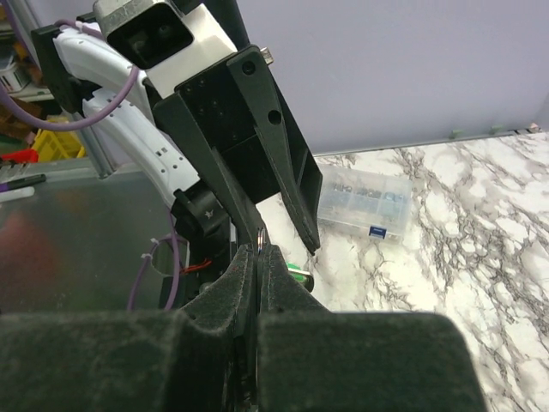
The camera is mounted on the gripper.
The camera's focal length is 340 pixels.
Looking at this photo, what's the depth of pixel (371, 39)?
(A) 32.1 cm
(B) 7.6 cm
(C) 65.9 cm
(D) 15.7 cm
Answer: (C)
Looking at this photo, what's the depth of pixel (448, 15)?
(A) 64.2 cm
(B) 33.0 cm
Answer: (A)
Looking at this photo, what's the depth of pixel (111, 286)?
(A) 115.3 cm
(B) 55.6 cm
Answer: (B)
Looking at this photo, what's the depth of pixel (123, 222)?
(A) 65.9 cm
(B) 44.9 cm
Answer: (A)
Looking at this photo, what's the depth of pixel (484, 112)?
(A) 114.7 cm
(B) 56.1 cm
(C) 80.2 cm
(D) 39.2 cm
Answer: (C)
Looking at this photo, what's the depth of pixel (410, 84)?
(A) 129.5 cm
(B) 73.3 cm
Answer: (B)
